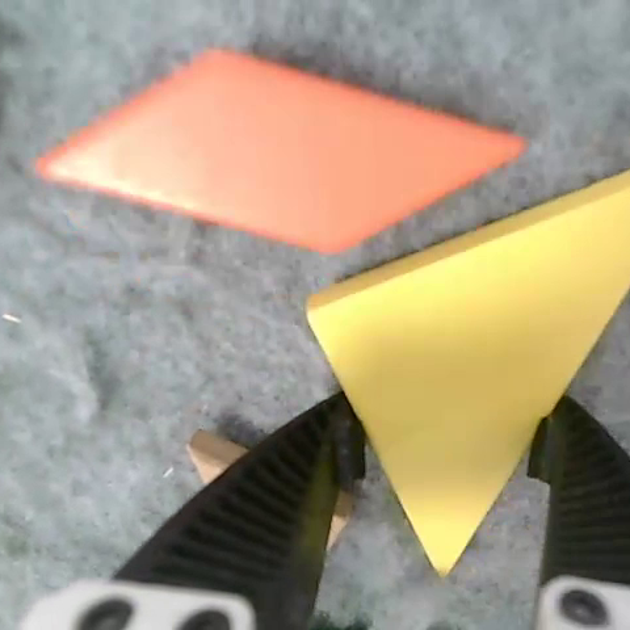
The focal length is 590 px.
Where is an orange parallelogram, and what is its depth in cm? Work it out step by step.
Location: (280, 164)
Endpoints: (258, 234), (301, 72)
Size in pixels = √((301 − 258)² + (234 − 72)²) = 168 px
Real size ≈ 2.6 cm
Distance from the camera = focal length × real size / size in pixels = 590 × 2.6 / 168 = 9.1 cm
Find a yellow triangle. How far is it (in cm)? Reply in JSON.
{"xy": [483, 355], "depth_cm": 10.9}
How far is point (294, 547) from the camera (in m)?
0.086
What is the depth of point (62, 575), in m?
0.140
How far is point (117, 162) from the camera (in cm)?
9.2
